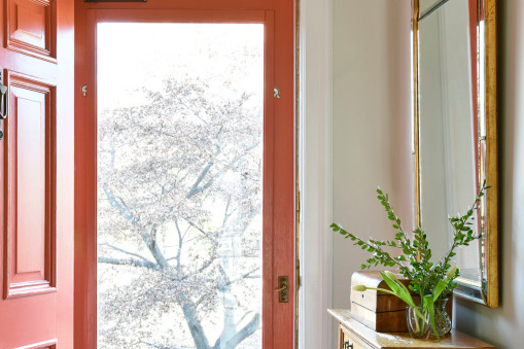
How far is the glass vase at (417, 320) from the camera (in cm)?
195.9
